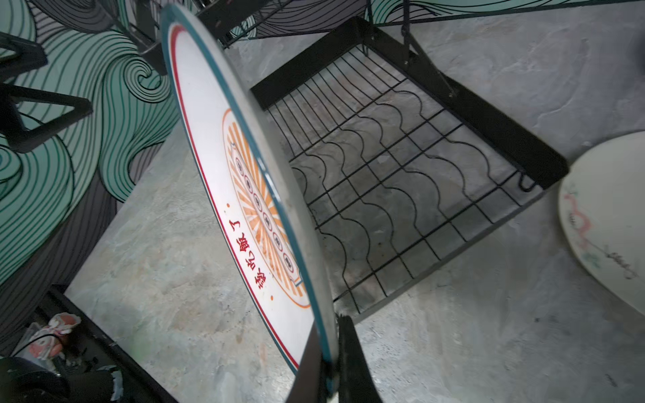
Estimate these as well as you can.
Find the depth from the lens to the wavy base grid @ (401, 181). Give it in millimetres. roughly 323 millimetres
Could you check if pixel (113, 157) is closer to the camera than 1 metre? yes
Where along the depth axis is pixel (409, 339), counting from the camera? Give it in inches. roughly 10.0 inches
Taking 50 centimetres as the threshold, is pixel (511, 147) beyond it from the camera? no
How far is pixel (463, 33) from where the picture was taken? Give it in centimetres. roughly 41.3 centimetres
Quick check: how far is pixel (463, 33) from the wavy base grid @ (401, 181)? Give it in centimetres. roughly 30.9 centimetres
